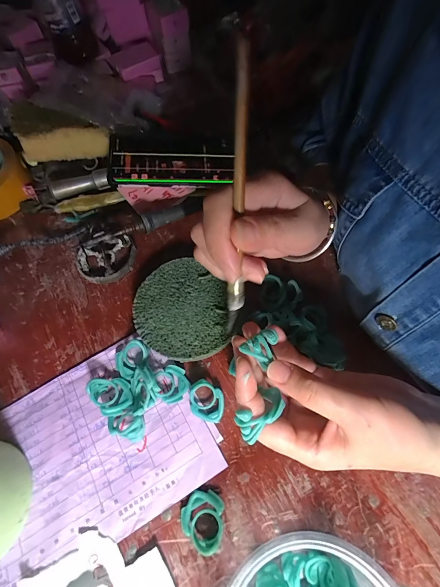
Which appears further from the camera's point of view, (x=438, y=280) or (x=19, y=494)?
(x=19, y=494)

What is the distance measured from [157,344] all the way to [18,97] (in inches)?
18.42

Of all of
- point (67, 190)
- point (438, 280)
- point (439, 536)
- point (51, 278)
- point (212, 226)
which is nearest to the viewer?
point (212, 226)

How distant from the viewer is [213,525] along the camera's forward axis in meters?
0.236

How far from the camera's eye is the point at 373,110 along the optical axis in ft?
0.761

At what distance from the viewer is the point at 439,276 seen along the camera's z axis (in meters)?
0.207

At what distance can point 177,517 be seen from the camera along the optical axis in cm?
24.3

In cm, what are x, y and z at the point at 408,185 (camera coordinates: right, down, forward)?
(13.3, -7.6, 21.3)

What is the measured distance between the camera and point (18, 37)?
1.556 feet

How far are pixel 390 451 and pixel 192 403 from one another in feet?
0.512

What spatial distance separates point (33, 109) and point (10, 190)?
10.0cm

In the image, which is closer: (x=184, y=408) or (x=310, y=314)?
(x=184, y=408)

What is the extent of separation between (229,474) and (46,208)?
38.1cm

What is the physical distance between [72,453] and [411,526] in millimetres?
280

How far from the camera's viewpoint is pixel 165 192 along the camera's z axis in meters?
0.374

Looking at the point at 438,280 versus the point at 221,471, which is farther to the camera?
the point at 221,471

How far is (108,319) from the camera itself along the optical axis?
323 millimetres

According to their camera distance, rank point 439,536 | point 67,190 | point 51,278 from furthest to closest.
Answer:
1. point 67,190
2. point 51,278
3. point 439,536

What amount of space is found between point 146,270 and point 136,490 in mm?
218

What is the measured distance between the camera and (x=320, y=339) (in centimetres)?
29.0

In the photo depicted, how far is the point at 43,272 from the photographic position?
0.356 metres

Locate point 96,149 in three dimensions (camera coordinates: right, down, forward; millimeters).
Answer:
(-169, -197, 413)

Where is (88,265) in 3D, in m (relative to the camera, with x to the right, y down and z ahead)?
(-0.154, -0.033, 0.356)
